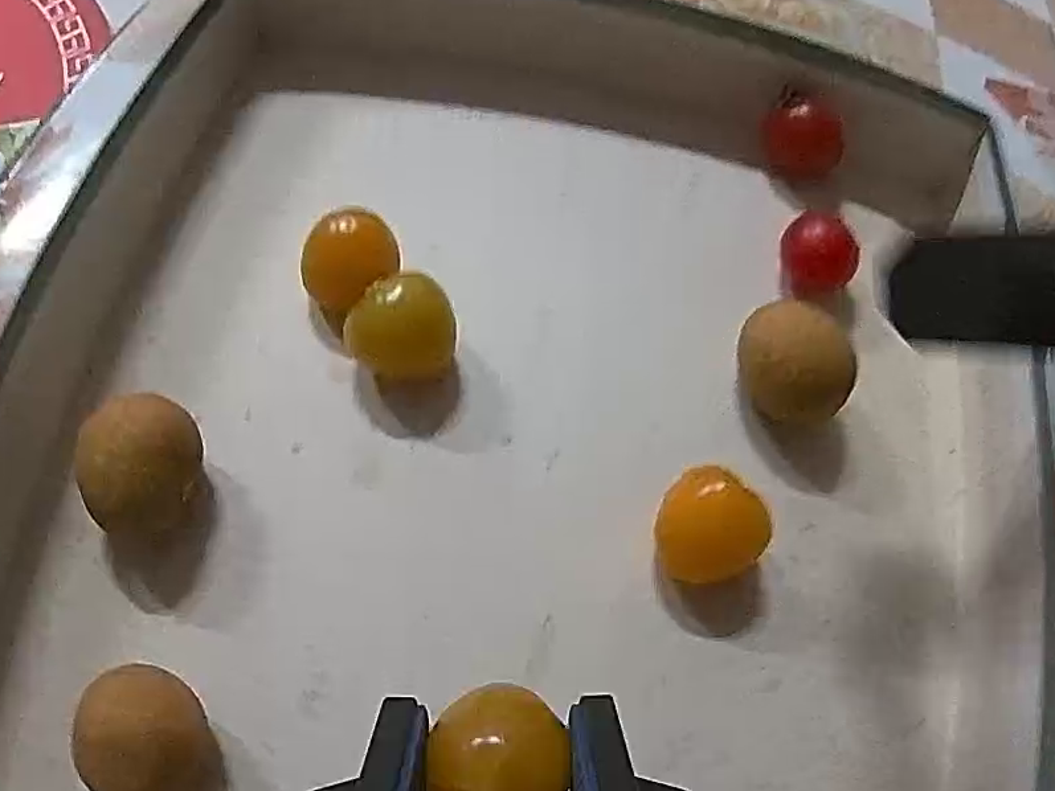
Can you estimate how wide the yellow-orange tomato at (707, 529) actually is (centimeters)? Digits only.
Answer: 2.2
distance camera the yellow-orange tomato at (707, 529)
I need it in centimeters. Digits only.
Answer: 14.4
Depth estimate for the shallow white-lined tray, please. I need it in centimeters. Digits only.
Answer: 19.4
